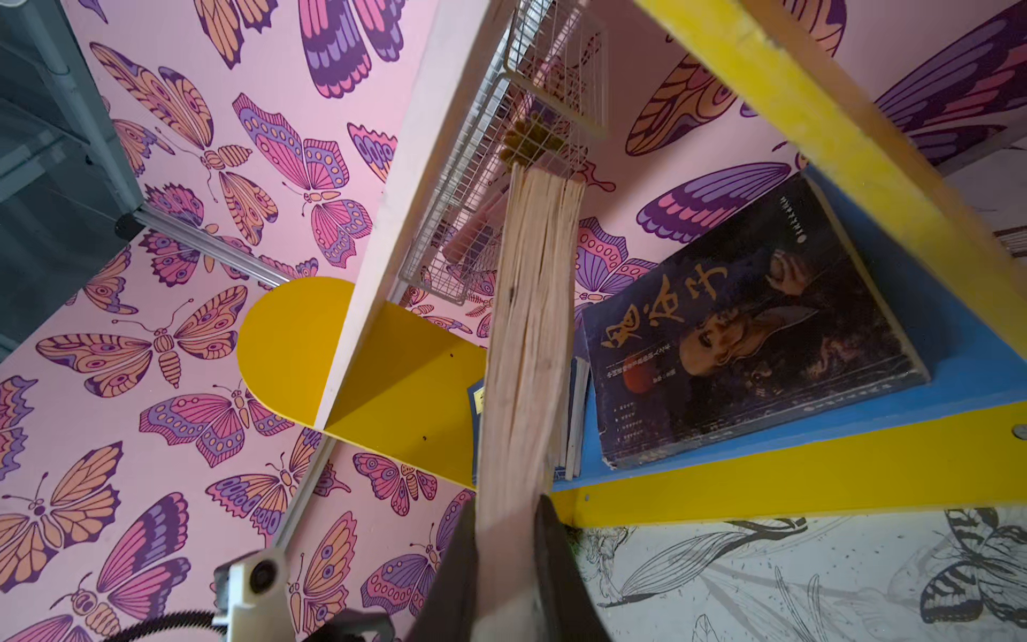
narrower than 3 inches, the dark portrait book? no
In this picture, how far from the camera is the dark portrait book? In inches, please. 9.2
